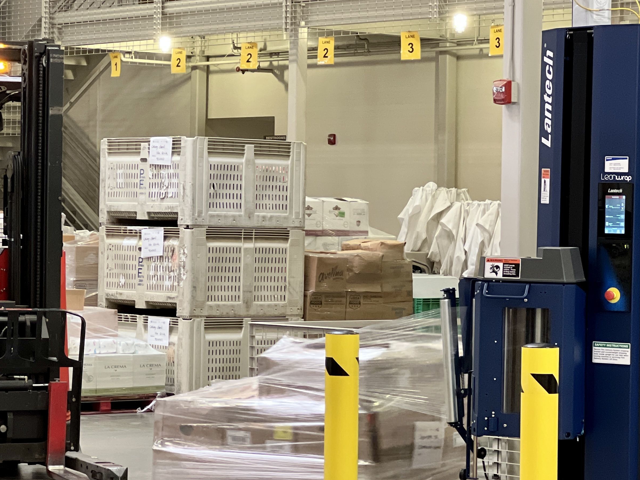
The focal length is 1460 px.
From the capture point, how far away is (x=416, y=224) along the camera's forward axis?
16576mm

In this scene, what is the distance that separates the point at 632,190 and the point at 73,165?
16449 millimetres

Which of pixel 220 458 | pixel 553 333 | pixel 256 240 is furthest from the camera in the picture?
pixel 256 240

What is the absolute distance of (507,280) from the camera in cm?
574

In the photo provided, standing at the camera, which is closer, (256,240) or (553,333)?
(553,333)

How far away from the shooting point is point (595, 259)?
5.77 meters

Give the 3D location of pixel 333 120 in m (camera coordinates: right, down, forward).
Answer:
(0.19, -1.68, 20.64)

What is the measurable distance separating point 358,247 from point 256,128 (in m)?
9.21

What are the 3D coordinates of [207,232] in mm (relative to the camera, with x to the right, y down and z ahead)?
(-891, -59, 11572)

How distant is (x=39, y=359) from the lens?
8186 millimetres

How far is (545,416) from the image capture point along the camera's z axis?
5.20m

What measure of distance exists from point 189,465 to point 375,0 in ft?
30.5

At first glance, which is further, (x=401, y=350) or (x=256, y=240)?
(x=256, y=240)

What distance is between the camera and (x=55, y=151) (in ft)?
27.8

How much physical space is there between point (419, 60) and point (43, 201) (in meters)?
11.4

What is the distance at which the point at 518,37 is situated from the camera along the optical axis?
697 cm

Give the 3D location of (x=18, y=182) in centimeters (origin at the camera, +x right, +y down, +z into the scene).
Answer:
(-179, -34, 858)

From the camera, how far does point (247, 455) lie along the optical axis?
6.64 m

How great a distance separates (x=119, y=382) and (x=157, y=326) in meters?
0.55

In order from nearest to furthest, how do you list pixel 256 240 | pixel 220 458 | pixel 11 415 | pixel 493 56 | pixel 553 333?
1. pixel 553 333
2. pixel 220 458
3. pixel 11 415
4. pixel 256 240
5. pixel 493 56

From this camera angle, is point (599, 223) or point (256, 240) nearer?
point (599, 223)

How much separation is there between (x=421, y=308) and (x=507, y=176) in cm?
697

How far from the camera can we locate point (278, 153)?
11.8 meters
